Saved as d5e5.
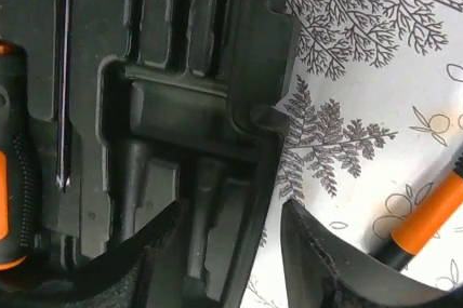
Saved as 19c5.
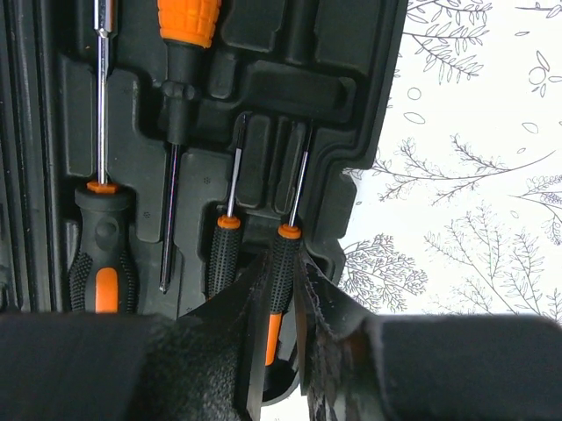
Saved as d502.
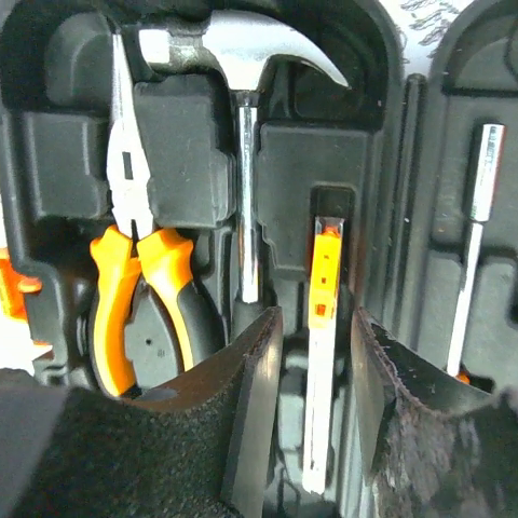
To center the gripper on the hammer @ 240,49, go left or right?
left
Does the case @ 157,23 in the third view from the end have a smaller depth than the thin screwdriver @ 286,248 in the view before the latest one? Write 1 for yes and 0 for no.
1
